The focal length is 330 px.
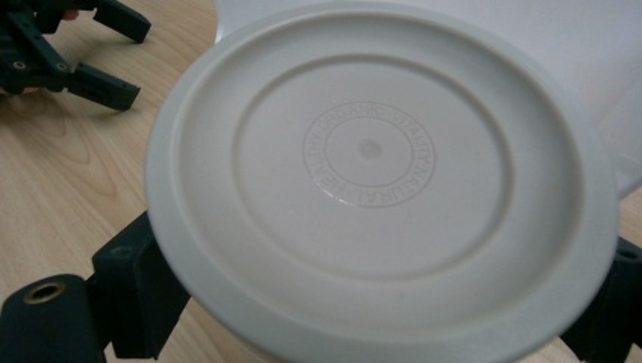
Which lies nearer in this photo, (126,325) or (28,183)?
(126,325)

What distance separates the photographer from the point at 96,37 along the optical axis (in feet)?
1.042

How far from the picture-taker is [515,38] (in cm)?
21.1

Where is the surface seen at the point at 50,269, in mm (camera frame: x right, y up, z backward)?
(-148, -49, -179)

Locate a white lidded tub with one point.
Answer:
[379,182]

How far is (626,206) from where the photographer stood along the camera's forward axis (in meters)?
0.192

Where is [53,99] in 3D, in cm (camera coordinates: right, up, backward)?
(-21.5, 6.6, -26.3)

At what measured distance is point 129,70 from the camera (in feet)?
0.936

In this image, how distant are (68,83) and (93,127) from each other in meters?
0.036

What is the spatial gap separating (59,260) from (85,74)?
0.122 metres

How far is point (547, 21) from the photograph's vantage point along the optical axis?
0.195 metres

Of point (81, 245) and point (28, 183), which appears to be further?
point (28, 183)

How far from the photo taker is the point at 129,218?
0.197 meters

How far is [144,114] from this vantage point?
0.250 meters

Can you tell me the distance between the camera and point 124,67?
0.288 meters

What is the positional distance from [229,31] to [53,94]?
166mm

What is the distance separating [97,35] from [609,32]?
0.405 metres

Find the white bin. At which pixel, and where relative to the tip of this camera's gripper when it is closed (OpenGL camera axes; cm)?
(591, 68), offset (15.1, 7.3, -8.0)

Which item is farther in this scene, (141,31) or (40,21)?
(141,31)
